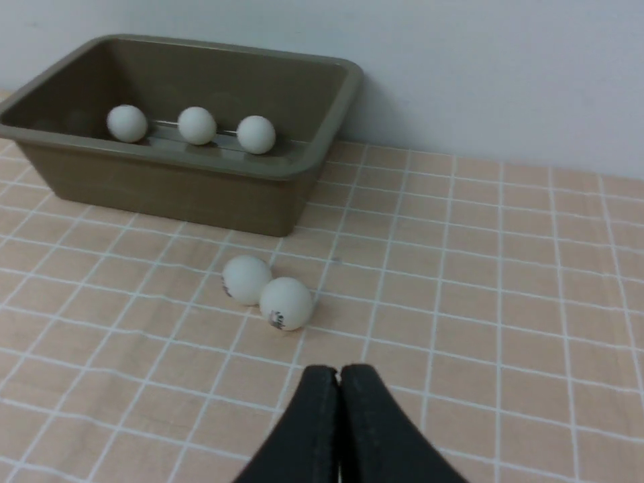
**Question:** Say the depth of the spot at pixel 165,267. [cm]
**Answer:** 52.5

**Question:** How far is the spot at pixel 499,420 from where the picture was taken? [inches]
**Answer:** 15.9

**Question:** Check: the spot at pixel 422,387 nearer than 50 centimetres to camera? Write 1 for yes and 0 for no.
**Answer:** 1

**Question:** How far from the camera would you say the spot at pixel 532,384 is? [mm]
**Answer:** 427

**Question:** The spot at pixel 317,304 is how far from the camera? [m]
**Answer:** 0.489

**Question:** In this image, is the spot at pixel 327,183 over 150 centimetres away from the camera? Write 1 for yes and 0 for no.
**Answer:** 0

